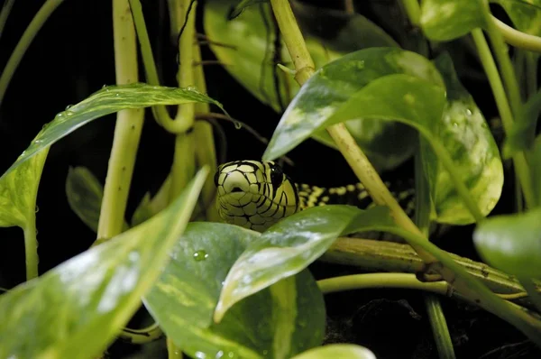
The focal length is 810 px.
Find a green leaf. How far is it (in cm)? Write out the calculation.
Position in the image: (343, 89)
Opposite edges: (263, 154), (426, 59)
Span in the image = sqrt((426 - 263)^2 + (154 - 59)^2) = 189 px
Actual span: about 6.2 cm
Distance = focal length * actual span / span in the image = 810 * 6.2 / 189 = 26.6 cm
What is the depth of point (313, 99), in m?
0.26
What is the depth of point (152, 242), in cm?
21.5
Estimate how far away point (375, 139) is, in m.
0.40
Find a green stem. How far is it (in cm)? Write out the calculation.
Position in the image: (410, 262)
Opposite edges: (329, 247), (518, 283)
Span in the image = sqrt((518 - 329)^2 + (283 - 247)^2) = 192 px
Actual span: about 8.5 cm
Distance = focal length * actual span / span in the image = 810 * 8.5 / 192 = 35.9 cm
